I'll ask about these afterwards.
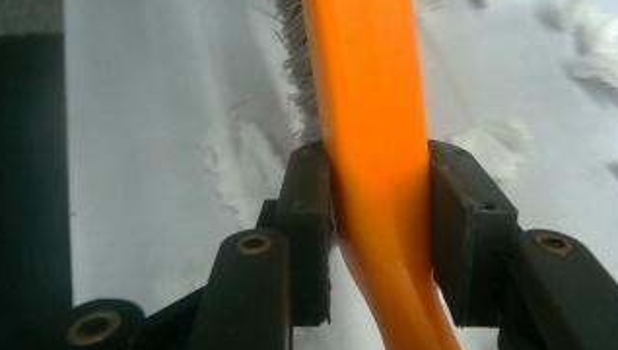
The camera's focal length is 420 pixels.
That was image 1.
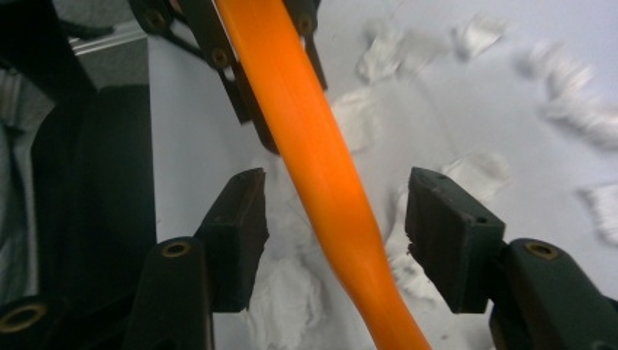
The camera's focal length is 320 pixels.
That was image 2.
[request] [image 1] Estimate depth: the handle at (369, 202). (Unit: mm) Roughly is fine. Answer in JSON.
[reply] {"result_mm": 88}
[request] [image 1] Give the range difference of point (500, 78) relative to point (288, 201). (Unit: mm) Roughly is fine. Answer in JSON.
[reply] {"result_mm": 139}
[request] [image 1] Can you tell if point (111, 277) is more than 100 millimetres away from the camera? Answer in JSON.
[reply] {"result": true}
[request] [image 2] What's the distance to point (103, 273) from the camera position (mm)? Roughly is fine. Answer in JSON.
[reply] {"result_mm": 246}
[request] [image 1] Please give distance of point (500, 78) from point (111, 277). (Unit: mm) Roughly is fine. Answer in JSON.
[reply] {"result_mm": 214}
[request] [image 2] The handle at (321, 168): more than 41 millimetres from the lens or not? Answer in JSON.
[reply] {"result": true}
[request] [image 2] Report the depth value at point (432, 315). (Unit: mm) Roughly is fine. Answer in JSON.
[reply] {"result_mm": 171}
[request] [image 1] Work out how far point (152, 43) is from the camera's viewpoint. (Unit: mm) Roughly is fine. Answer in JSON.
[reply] {"result_mm": 239}
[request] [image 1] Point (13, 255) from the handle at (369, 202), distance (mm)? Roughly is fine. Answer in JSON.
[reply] {"result_mm": 213}
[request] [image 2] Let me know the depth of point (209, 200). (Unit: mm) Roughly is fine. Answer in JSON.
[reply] {"result_mm": 208}
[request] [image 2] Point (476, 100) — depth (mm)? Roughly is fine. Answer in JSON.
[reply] {"result_mm": 217}
